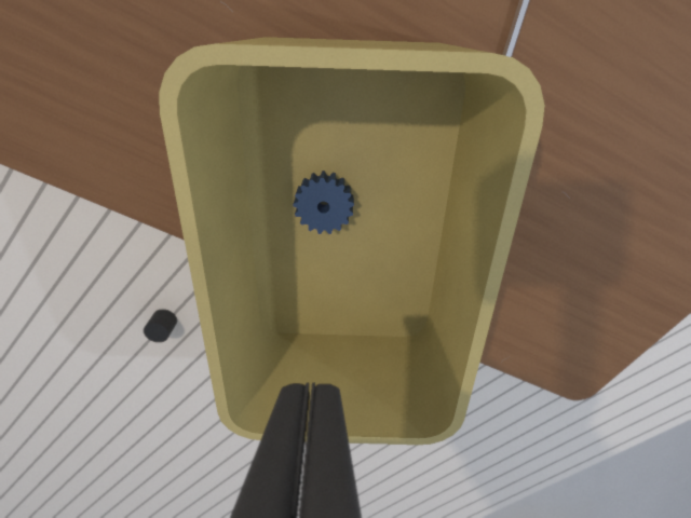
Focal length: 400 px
Depth estimate for the cap at pixel [160, 326], please. A rough figure will do.
Answer: 257 millimetres
Straight-line distance, the bin at pixel [401, 245] to the gear at pixel [322, 212]? A rough figure will do.
Answer: 53 millimetres
How far apart are the cap at pixel [160, 326] and the spot at [648, 341] in real space, point to point? A rough figure will do.
Answer: 325 millimetres
I want to know how far the spot at [75, 455] is from the camera. A rough figure will do.
Answer: 350 millimetres
Which is nearer in depth, the spot at [472, 379] or the bin at pixel [401, 245]?
Answer: the spot at [472, 379]
At what distance from the camera does the spot at [19, 8] appear? A rough figure will do.
Answer: 182 millimetres
Depth to the gear at pixel [322, 212], please. A rough figure will do.
Answer: 215 millimetres
